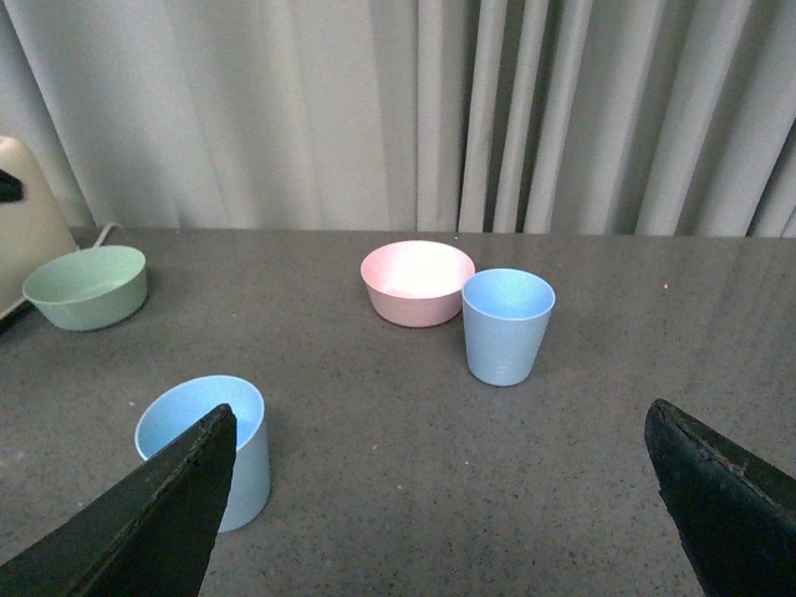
- Please estimate the fingertips' distance from the cup at (510, 304). Measure in inches. Digits only.
= 14.4
